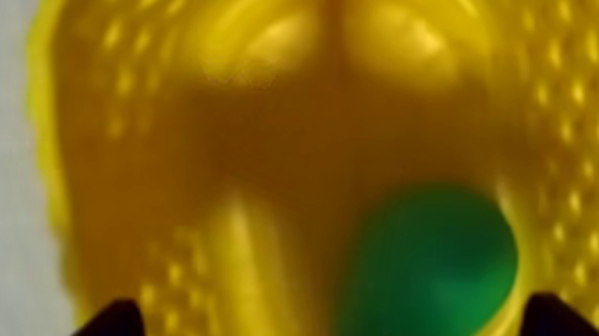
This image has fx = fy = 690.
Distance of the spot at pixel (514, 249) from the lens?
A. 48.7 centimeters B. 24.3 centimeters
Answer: B
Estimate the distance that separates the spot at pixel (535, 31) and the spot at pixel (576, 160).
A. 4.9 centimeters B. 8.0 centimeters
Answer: A
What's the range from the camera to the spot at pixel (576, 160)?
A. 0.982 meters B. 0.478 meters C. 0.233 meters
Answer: C
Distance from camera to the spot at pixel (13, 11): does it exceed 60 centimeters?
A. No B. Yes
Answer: A
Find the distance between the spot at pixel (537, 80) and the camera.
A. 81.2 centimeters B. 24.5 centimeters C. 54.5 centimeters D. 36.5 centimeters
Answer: B
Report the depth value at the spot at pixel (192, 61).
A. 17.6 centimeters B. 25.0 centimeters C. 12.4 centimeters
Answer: B
